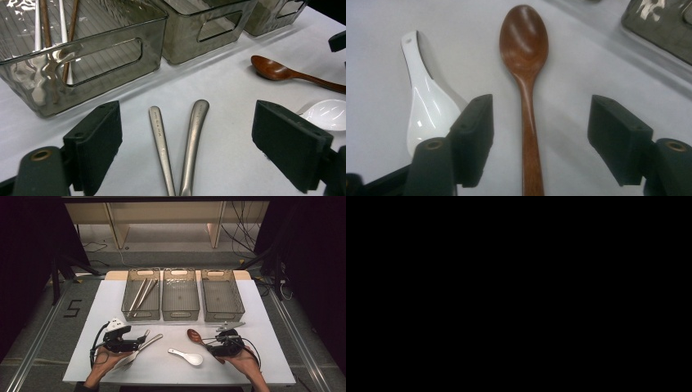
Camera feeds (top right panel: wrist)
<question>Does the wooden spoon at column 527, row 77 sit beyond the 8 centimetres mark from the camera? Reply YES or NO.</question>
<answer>YES</answer>
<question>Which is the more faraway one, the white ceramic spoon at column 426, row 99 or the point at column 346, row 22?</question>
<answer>The point at column 346, row 22</answer>
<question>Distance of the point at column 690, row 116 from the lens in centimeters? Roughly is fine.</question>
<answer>14 centimetres</answer>
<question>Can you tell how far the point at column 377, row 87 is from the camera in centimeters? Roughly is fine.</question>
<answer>18 centimetres</answer>
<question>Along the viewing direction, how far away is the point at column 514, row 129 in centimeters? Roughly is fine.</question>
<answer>15 centimetres</answer>
